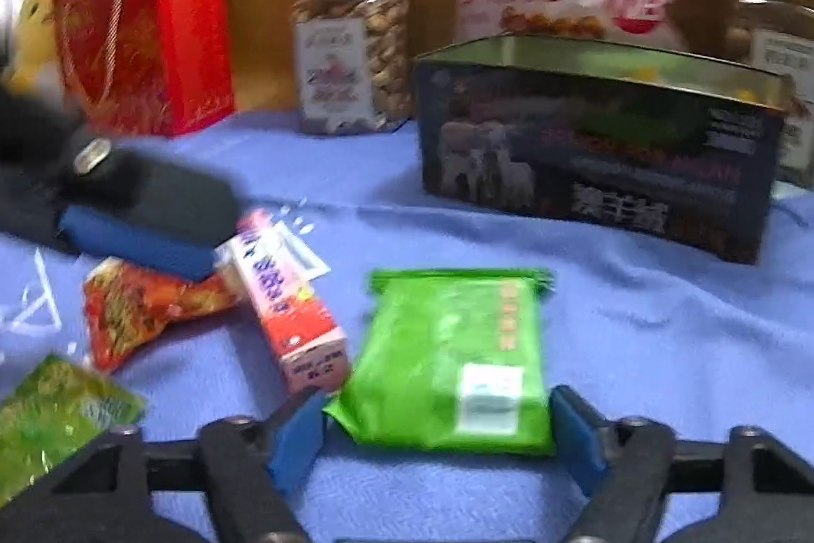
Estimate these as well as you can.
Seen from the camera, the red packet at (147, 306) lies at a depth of 18.2cm.
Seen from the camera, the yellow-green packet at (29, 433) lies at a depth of 13.4cm.
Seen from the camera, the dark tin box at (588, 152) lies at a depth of 22.2cm.
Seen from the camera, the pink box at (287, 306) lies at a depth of 16.3cm.
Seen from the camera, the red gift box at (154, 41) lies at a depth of 40.1cm.
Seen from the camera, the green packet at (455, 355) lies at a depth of 13.4cm.
